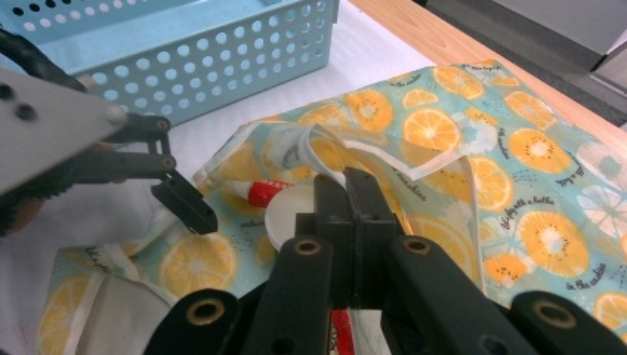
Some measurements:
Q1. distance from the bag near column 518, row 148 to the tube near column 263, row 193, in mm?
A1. 207 millimeters

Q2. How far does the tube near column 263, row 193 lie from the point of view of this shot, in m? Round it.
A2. 0.21 meters

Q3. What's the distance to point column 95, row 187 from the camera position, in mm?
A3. 248 millimeters

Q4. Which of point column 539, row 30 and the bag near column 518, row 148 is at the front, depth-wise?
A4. The bag near column 518, row 148

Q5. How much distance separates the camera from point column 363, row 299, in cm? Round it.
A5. 8 centimeters

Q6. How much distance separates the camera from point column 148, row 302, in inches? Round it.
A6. 8 inches

